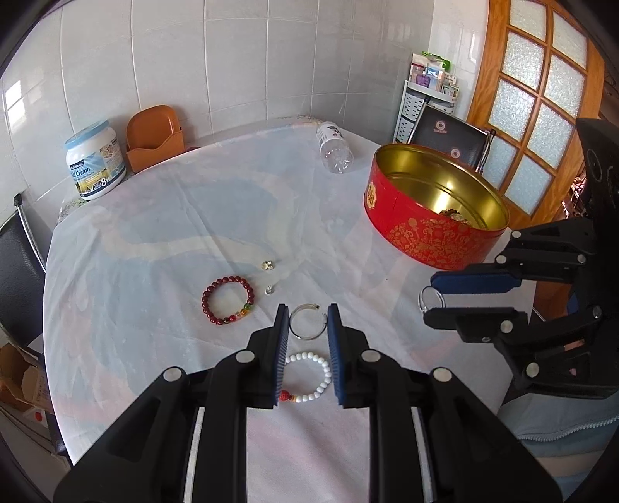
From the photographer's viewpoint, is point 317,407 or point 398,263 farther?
point 398,263

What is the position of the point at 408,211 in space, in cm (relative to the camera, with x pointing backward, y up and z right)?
(-28.5, 5.5, 13.2)

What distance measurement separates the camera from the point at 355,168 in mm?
491

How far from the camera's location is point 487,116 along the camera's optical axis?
0.861 metres

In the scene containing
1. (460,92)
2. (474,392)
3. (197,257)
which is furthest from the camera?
(460,92)

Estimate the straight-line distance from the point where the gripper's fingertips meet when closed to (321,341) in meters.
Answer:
0.121

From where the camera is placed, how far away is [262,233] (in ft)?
1.111

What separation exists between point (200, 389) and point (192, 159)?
55.2cm

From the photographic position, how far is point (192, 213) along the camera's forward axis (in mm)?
361

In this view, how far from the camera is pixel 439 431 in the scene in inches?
1.80

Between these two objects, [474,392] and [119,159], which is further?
[119,159]

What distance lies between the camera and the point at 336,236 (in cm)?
34.2

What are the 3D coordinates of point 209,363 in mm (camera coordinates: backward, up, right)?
(-209, -111, -99)

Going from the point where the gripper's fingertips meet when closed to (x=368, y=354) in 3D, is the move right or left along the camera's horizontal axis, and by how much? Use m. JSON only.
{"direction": "right", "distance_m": 0.023}

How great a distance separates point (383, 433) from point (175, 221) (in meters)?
0.393

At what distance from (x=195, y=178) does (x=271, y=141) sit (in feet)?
0.757

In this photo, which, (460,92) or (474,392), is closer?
(474,392)

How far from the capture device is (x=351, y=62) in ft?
2.383

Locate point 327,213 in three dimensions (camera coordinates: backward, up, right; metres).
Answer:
(-0.377, 0.064, 0.033)

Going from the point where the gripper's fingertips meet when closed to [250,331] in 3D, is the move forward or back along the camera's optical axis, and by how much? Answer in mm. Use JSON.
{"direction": "forward", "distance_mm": 108}

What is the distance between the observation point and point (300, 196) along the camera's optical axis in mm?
403

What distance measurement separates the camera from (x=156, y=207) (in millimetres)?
368

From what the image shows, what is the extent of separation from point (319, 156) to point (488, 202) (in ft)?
1.269

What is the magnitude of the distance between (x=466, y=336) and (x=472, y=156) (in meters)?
1.042

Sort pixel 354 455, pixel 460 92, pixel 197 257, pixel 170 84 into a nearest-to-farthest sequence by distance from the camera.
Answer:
pixel 354 455 → pixel 197 257 → pixel 170 84 → pixel 460 92

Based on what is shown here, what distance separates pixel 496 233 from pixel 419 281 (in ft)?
0.455

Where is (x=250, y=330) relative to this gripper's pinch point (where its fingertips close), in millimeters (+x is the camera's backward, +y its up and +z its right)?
(-109, -47, -60)
